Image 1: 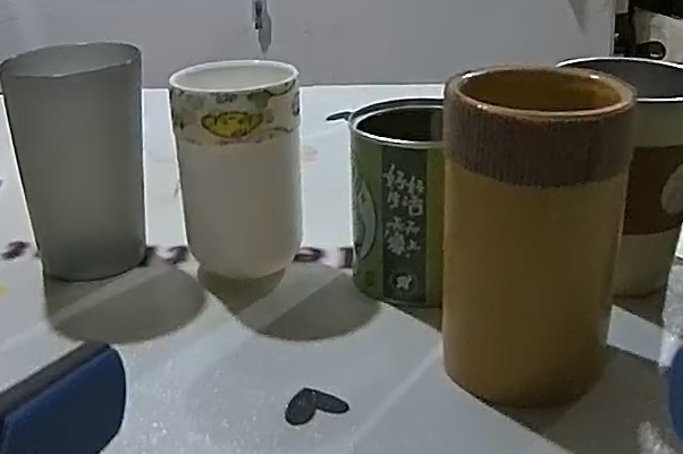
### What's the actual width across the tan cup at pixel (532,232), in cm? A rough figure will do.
6 cm

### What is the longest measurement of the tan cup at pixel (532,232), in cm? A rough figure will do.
13 cm

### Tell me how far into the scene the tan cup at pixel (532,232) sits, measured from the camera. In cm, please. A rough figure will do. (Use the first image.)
29 cm

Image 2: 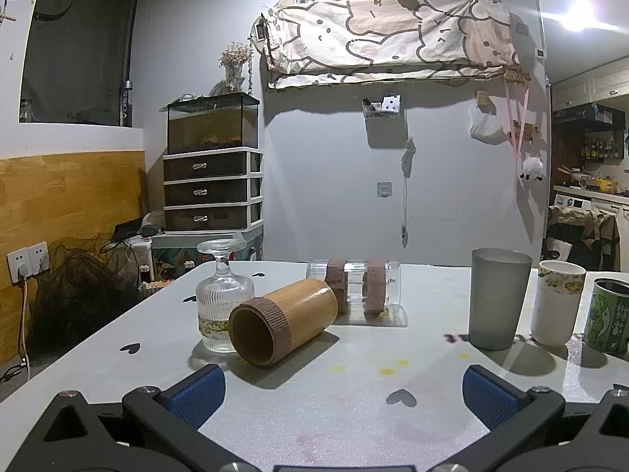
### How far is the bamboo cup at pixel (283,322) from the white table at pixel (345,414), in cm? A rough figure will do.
11 cm

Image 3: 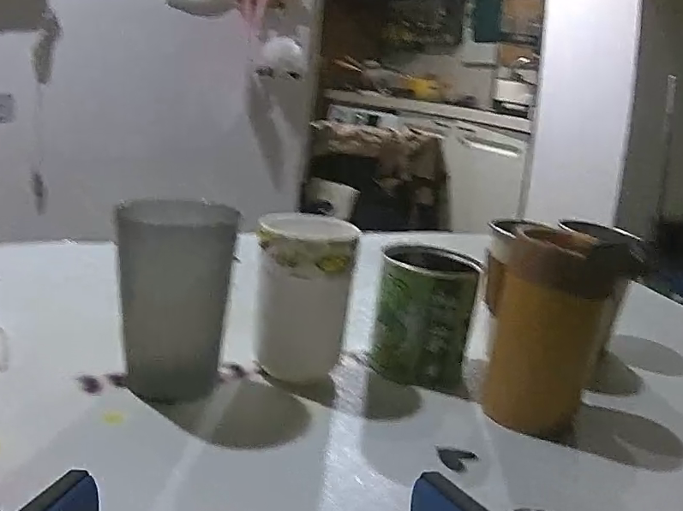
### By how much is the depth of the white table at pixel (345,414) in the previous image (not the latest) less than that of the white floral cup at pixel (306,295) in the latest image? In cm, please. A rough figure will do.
9 cm

